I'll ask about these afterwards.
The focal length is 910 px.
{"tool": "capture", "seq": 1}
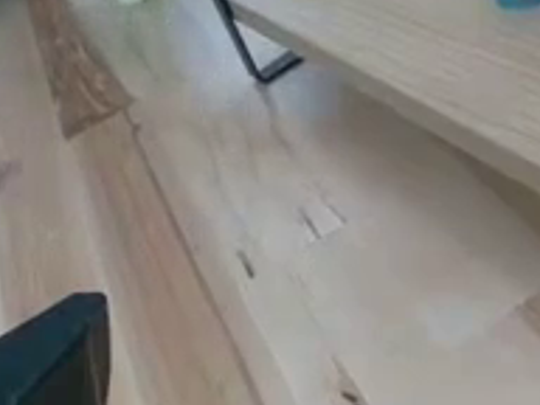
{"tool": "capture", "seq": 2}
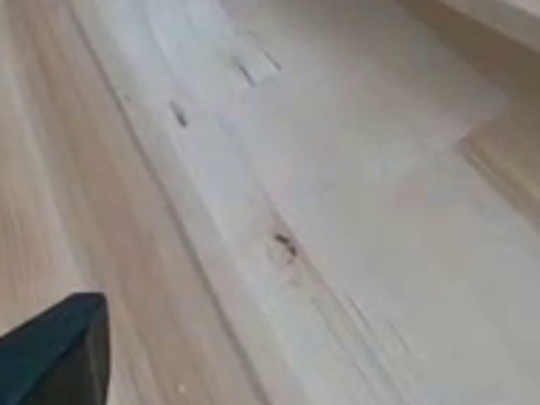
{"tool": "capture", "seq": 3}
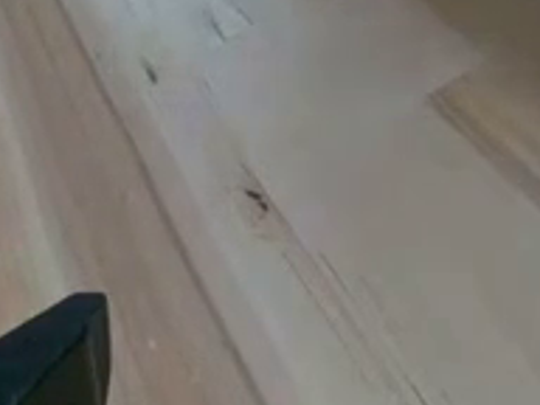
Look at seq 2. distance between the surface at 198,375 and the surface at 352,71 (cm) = 11
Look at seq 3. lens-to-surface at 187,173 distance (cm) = 27
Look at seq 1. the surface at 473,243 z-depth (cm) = 29
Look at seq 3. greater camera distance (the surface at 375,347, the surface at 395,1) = surface at 395,1
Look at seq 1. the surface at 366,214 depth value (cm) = 32
